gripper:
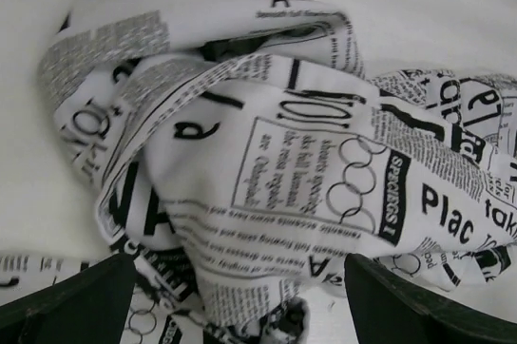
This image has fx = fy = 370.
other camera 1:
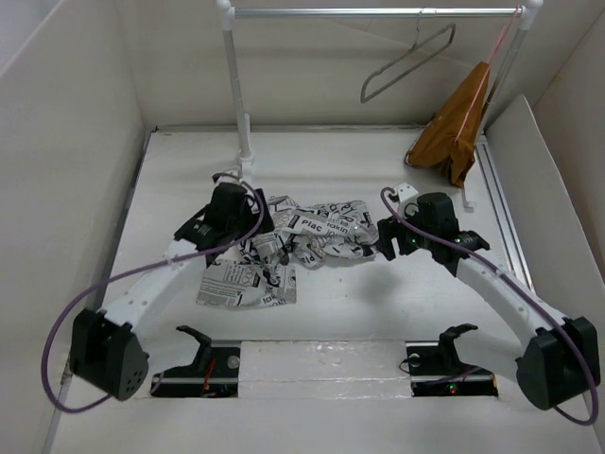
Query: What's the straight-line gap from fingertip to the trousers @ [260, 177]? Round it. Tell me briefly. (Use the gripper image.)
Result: Distance from the fingertips to the trousers @ [260, 177]: 7cm.
